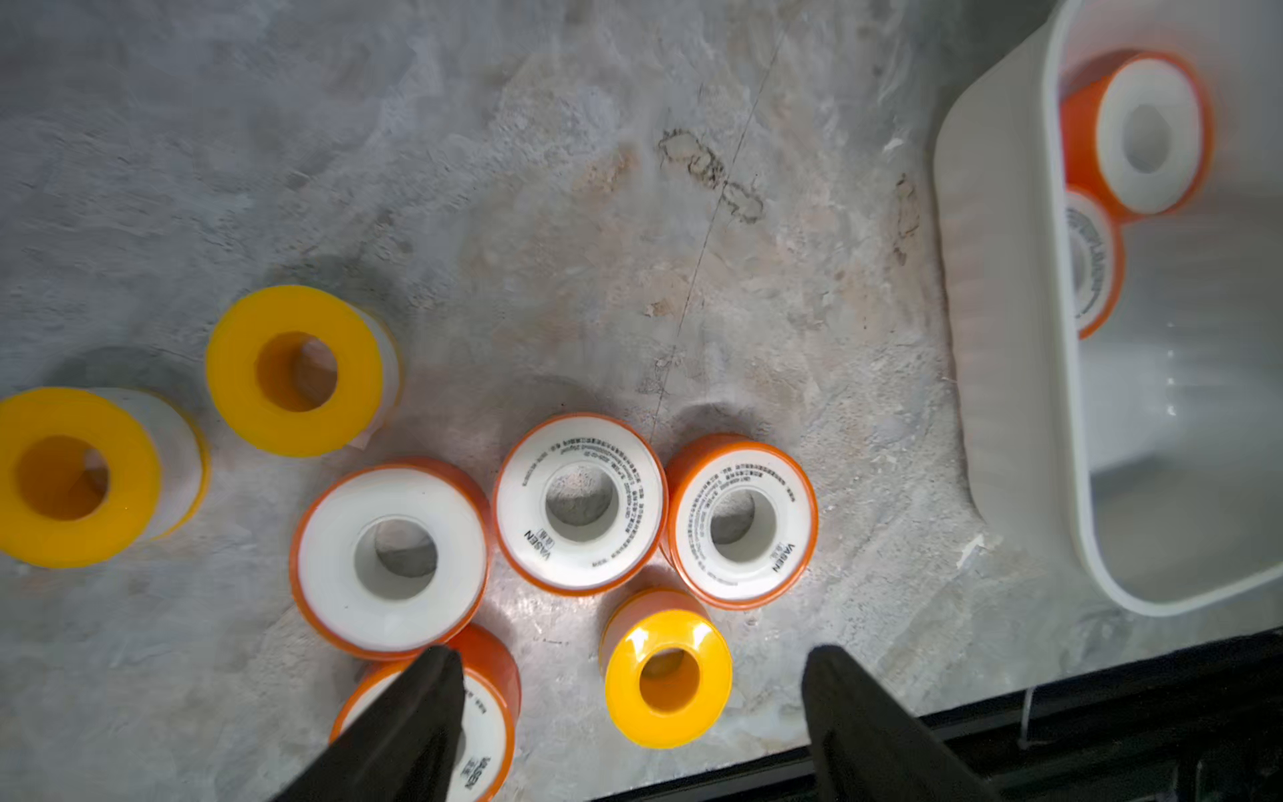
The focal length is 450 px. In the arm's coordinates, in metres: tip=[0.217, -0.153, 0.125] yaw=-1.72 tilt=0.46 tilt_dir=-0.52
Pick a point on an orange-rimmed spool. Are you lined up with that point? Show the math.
Orange-rimmed spool: at (742, 572)
Where the gripper would land: (588, 506)
Gap right in the image ≈ 0.069 m
Gap up in the image ≈ -0.026 m
Image right, in the arm's axes = (cos(yaw), sin(yaw)) = (cos(-1.72), sin(-1.72)) = (-0.149, -0.989)
Image up, in the arm's axes = (-sin(yaw), cos(yaw)) = (0.989, -0.149)
Move = gap right × image right + gap up × image up = 0.069 × (-0.149, -0.989) + (-0.026) × (0.989, -0.149) = (-0.036, -0.064) m
Goal = tip + move = (0.217, -0.153) + (-0.036, -0.064) = (0.181, -0.217) m
Length of the move = √((-0.036)² + (-0.064)²) = 0.073 m
Lined up (within 0.02 m)? 0.073 ≥ 0.02, so no
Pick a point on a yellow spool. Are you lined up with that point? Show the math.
Yellow spool: at (692, 661)
Where the gripper would land: (588, 506)
Gap right in the image ≈ 0.048 m
Gap up in the image ≈ -0.068 m
Image right, in the arm's axes = (cos(yaw), sin(yaw)) = (cos(-1.72), sin(-1.72)) = (-0.149, -0.989)
Image up, in the arm's axes = (-sin(yaw), cos(yaw)) = (0.989, -0.149)
Move = gap right × image right + gap up × image up = 0.048 × (-0.149, -0.989) + (-0.068) × (0.989, -0.149) = (-0.074, -0.037) m
Goal = tip + move = (0.217, -0.153) + (-0.074, -0.037) = (0.143, -0.190) m
Length of the move = √((-0.074)² + (-0.037)²) = 0.083 m
Lined up (within 0.02 m)? 0.083 ≥ 0.02, so no
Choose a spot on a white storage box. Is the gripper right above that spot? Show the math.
White storage box: at (1124, 430)
Where the gripper would land: (588, 506)
Gap right in the image ≈ 0.305 m
Gap up in the image ≈ 0.030 m
Image right, in the arm's axes = (cos(yaw), sin(yaw)) = (cos(-1.72), sin(-1.72)) = (-0.149, -0.989)
Image up, in the arm's axes = (-sin(yaw), cos(yaw)) = (0.989, -0.149)
Move = gap right × image right + gap up × image up = 0.305 × (-0.149, -0.989) + 0.030 × (0.989, -0.149) = (-0.016, -0.306) m
Goal = tip + move = (0.217, -0.153) + (-0.016, -0.306) = (0.201, -0.459) m
Length of the move = √((-0.016)² + (-0.306)²) = 0.306 m
Lined up (within 0.02 m)? 0.306 ≥ 0.02, so no
